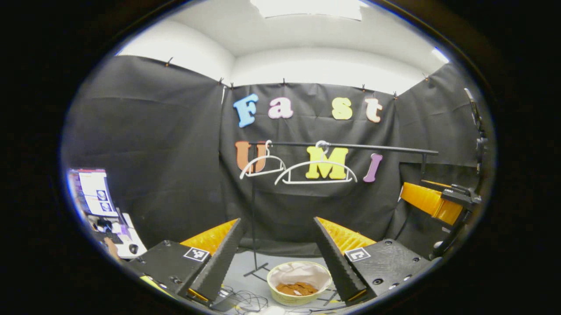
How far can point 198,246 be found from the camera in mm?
80

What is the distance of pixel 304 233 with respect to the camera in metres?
1.097

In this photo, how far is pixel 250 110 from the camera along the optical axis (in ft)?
3.902

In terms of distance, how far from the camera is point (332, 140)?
1.056m

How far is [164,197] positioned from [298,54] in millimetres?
2381

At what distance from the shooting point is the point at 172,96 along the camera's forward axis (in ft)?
2.285

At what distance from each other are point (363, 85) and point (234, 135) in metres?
1.358

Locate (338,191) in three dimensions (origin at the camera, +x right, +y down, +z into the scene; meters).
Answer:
(0.486, 0.297, 1.043)

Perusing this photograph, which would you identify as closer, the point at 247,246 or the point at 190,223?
the point at 190,223

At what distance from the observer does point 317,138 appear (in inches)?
42.59

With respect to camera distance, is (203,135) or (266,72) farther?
(266,72)

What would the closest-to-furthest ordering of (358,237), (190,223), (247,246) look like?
(358,237) → (190,223) → (247,246)

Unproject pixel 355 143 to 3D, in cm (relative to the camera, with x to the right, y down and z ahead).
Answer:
(63.2, -15.6, 103.4)

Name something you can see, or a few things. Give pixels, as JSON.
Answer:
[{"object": "round pale-yellow laundry hamper", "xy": [280, 299]}]

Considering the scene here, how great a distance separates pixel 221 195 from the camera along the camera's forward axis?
1.262 meters

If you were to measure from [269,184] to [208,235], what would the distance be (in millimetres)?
1068

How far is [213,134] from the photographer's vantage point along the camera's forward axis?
3.742 ft

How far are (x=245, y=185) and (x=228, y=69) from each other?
1902 mm
